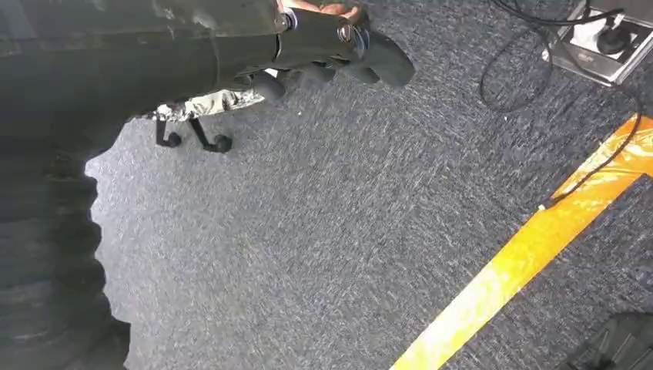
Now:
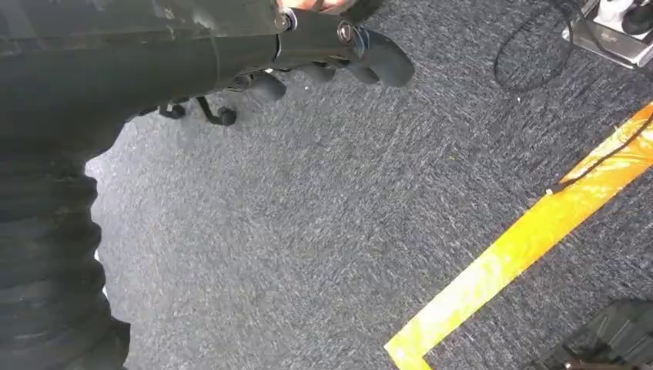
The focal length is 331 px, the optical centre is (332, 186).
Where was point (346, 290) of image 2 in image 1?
[348, 314]
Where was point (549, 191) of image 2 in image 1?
[541, 207]
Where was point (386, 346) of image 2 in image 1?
[391, 369]
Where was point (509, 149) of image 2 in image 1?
[500, 167]
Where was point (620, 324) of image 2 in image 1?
[622, 338]
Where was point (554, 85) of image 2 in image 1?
[538, 104]
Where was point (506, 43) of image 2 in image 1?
[489, 65]
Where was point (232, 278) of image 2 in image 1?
[233, 306]
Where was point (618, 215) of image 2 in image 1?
[610, 228]
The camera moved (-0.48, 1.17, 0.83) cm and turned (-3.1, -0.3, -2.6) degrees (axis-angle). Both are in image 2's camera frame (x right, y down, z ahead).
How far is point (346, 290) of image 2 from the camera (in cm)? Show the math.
In image 1: (348, 314)
Lens distortion: small
With the camera's turn undone = (348, 314) rotated by (3.1, 0.3, 2.6) degrees = (344, 294)
Disparity in y = 294 - 290 = 4 px, too small to triangulate
Estimated depth ≈ 76.1 cm
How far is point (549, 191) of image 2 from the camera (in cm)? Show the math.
In image 1: (541, 207)
Lens distortion: small
With the camera's turn undone = (541, 207) rotated by (3.1, 0.3, 2.6) degrees = (542, 199)
Disparity in y = 199 - 191 = 8 px, too small to triangulate
Estimated depth ≈ 51.5 cm
